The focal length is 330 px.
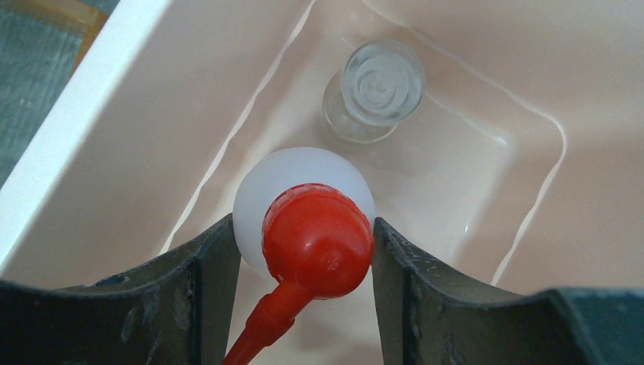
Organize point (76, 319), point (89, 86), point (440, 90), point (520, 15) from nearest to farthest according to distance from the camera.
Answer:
point (76, 319) → point (89, 86) → point (520, 15) → point (440, 90)

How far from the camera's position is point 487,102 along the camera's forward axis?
0.706 ft

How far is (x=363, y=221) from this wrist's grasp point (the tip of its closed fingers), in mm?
51

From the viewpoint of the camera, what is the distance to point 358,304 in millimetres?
230

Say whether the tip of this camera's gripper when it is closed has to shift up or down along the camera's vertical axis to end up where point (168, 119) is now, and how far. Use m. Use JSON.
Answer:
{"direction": "up", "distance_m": 0.041}

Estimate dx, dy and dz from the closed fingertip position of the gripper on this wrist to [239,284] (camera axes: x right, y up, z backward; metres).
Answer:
(-0.050, -0.051, -0.075)

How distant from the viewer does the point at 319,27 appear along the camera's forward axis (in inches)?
8.23

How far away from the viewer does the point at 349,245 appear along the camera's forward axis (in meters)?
0.092

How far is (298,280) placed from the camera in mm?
90

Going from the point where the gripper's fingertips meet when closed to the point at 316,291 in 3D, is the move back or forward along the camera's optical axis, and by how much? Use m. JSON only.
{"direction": "back", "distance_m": 0.058}

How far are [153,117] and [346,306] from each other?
178mm

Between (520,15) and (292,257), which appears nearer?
(292,257)

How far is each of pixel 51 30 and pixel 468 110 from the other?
0.956 feet

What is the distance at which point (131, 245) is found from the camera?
14.1cm

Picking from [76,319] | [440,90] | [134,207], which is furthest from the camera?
[440,90]

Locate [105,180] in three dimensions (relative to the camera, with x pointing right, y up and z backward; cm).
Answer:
(-6.8, 0.1, -10.2)

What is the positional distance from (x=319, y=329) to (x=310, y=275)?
0.158 m

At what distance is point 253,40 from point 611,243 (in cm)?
18.7

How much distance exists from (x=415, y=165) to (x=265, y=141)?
0.352ft

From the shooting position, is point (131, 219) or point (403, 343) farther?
point (131, 219)

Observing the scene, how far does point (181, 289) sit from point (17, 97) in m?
0.237

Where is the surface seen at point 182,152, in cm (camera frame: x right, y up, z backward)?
(-6.1, 1.4, -14.3)

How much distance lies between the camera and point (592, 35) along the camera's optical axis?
0.139 m

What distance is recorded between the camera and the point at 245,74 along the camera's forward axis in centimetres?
16.4

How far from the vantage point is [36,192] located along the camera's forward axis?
3.22 inches

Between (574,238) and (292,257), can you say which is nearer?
(292,257)

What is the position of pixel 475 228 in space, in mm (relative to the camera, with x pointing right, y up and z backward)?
(110, -31, -231)
